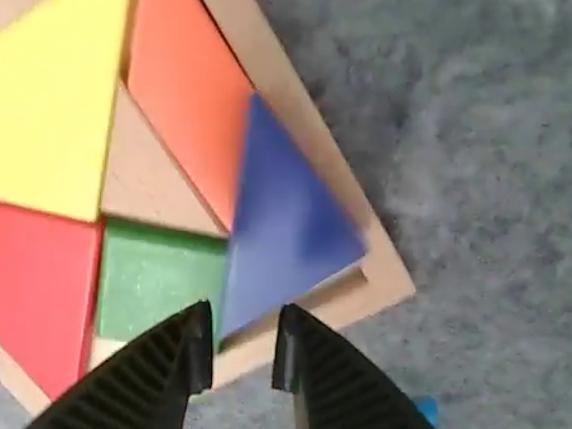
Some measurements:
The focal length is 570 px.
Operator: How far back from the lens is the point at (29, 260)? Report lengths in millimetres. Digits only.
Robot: 152
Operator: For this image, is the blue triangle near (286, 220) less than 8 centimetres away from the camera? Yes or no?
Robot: No
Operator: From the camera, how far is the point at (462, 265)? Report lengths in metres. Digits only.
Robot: 0.163
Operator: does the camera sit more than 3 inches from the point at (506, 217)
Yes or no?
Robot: Yes
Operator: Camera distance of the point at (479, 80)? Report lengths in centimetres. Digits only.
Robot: 14.3
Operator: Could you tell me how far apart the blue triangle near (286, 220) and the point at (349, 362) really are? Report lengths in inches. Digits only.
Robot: 2.0
